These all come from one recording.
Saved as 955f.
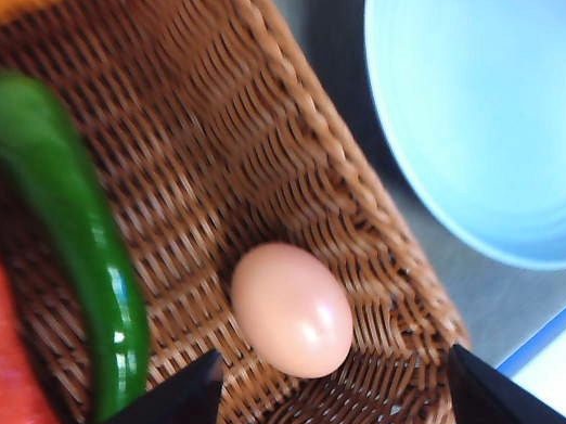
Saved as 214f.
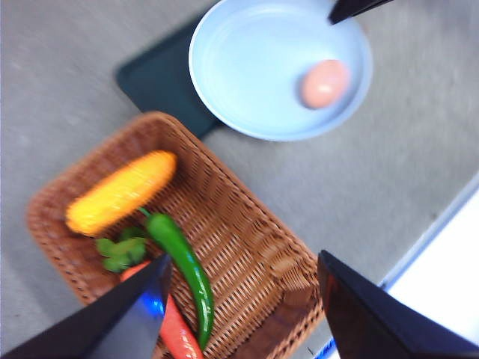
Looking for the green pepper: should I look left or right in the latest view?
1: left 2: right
1: left
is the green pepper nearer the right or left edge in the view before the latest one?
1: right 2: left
2: left
